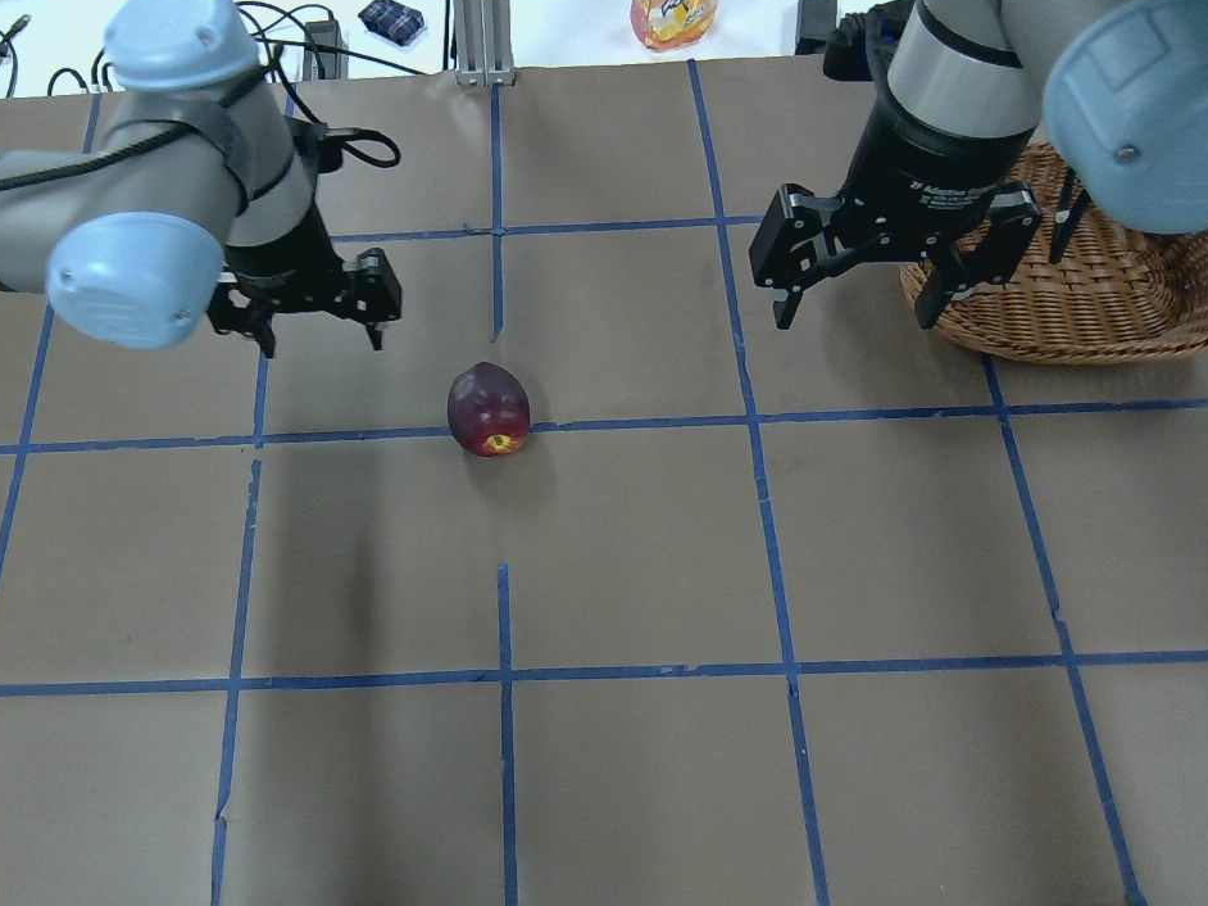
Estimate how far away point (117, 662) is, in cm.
80.4
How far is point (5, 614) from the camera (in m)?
0.833
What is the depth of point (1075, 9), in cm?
29.8
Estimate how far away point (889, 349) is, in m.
0.898
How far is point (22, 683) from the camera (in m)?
0.803
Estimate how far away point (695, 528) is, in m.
0.832
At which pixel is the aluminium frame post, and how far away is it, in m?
(481, 10), 0.973 m
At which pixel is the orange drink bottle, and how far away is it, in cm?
(664, 16), 114.7 cm
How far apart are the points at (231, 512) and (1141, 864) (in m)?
0.819
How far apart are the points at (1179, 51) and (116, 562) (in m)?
0.833
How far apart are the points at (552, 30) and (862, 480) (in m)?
0.752
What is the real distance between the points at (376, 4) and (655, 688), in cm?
97.4
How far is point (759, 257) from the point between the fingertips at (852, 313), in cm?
8.9
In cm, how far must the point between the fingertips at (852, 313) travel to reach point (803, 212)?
11.9
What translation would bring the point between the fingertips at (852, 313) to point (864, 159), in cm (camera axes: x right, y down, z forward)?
-4.1, -6.4, -11.6
